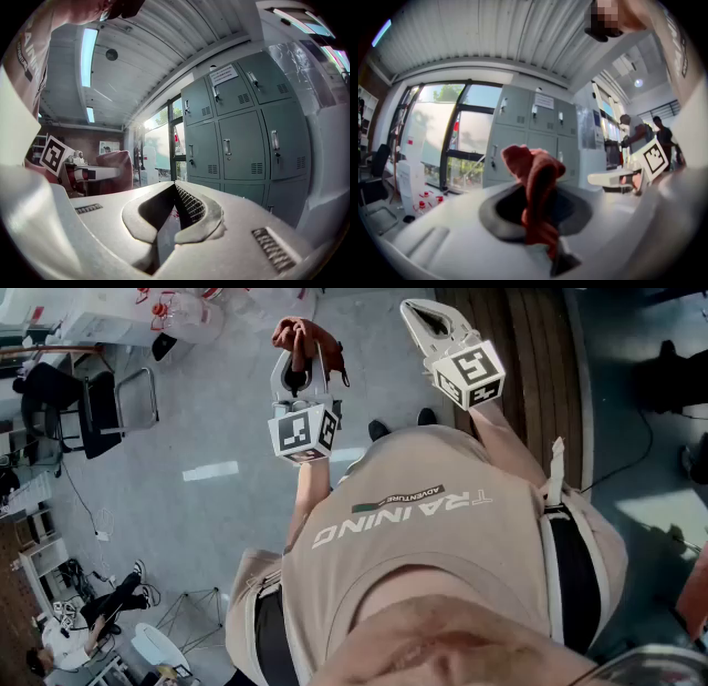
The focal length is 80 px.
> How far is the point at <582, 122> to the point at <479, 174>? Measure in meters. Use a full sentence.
Measured point to point, the point at <582, 122> and the point at <479, 174> are 1.718 metres apart.
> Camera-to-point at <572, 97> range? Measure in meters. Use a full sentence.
The distance between the lens and the point at <572, 97> is 1.720 metres.
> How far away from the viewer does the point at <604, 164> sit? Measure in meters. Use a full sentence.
The image puts the point at <604, 164> at a depth of 0.893 metres.
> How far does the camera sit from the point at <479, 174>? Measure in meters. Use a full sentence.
The image puts the point at <479, 174> at a depth of 1.113 metres.
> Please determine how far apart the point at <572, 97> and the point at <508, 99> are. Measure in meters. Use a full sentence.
Between the point at <572, 97> and the point at <508, 99>, the distance is 1.658 metres.
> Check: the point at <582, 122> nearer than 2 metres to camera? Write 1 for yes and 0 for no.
1
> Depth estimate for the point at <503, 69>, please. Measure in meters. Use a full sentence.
The image puts the point at <503, 69> at a depth of 1.243 metres.
